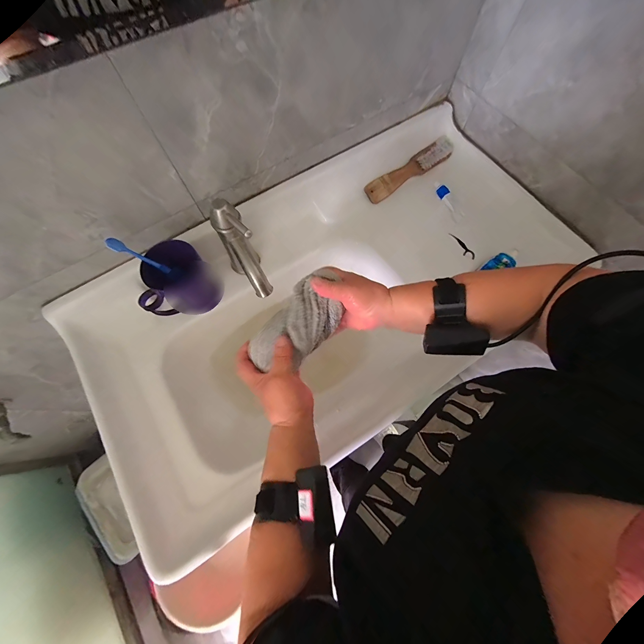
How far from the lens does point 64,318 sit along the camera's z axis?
47.1 centimetres

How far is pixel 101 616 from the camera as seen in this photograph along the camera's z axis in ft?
3.31

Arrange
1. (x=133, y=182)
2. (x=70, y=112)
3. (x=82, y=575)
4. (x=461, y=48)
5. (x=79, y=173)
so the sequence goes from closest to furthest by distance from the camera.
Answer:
(x=70, y=112)
(x=79, y=173)
(x=133, y=182)
(x=461, y=48)
(x=82, y=575)

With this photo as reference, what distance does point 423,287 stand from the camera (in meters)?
0.36

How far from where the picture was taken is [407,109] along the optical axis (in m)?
0.55

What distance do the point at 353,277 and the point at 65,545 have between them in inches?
55.67

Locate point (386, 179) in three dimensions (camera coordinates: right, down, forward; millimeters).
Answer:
(137, -303, 589)

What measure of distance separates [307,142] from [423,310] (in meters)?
0.37

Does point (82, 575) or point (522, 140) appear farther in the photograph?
point (82, 575)

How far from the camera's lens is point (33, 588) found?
0.88m

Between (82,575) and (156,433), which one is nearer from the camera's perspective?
(156,433)

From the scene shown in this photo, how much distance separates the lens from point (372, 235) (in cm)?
62.0

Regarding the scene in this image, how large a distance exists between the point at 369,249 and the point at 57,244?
0.52 metres

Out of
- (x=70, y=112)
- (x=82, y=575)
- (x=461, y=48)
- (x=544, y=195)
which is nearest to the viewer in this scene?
(x=70, y=112)

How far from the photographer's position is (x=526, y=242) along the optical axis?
0.53 m

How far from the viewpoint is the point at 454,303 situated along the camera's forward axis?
335mm

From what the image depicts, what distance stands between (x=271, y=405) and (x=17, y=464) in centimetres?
100.3

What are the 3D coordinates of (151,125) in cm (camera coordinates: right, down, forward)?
(-21.1, -24.4, 34.3)

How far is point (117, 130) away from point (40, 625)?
1.43m

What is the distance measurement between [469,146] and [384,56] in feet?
0.88

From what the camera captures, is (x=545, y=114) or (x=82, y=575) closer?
(x=545, y=114)

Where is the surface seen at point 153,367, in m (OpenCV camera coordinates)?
(-0.317, 0.086, 0.521)

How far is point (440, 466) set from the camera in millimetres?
236
